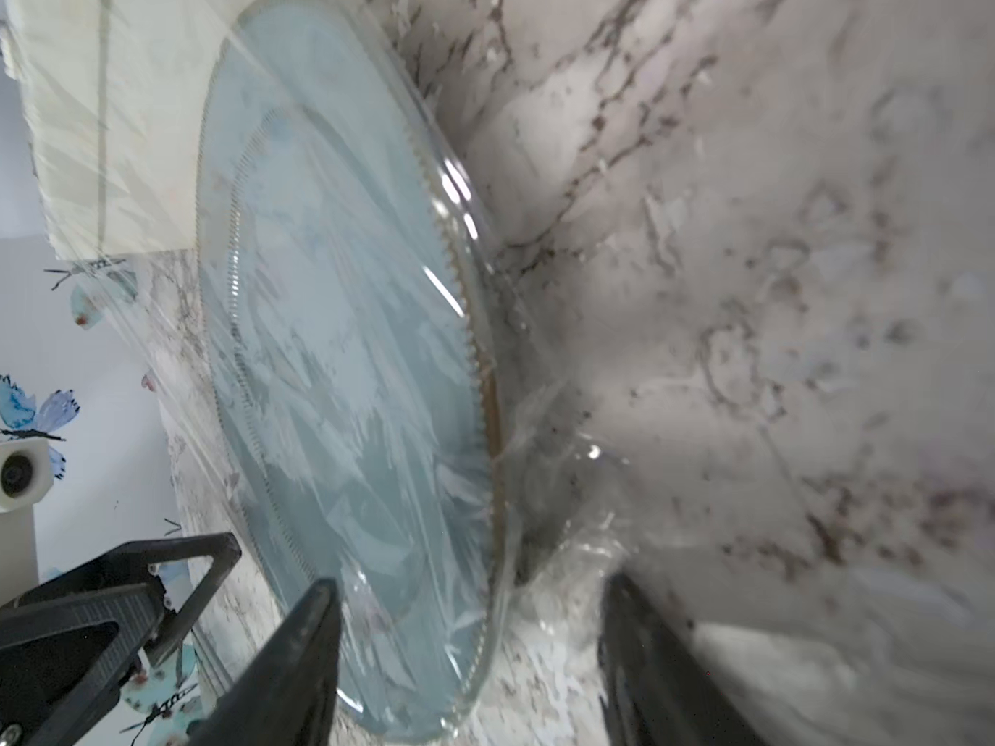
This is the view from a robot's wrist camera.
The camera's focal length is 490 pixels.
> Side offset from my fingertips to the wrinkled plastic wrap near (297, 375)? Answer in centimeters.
5.6 to the left
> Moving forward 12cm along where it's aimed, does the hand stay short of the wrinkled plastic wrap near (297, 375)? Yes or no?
no
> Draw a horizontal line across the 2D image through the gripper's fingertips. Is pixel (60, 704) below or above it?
below
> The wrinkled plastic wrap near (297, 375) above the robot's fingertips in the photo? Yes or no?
yes
